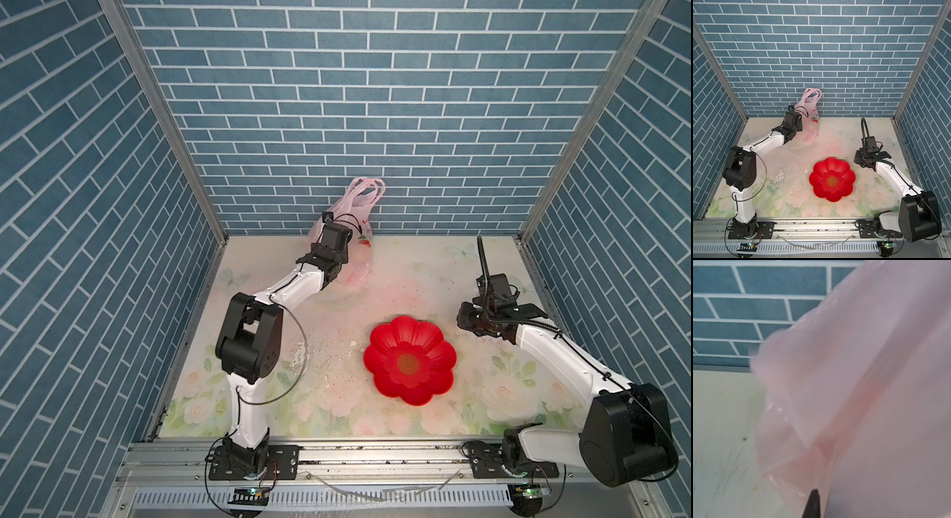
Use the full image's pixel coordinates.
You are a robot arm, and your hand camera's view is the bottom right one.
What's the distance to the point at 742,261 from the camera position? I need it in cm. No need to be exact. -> 23 cm, roughly.
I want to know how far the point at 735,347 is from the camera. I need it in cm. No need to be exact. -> 36 cm from the camera.
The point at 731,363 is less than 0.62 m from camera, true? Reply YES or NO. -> YES
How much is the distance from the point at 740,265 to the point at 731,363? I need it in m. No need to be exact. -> Close to 0.21 m.
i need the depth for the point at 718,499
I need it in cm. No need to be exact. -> 25 cm or so.
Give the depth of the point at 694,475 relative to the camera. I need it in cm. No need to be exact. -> Approximately 27 cm.
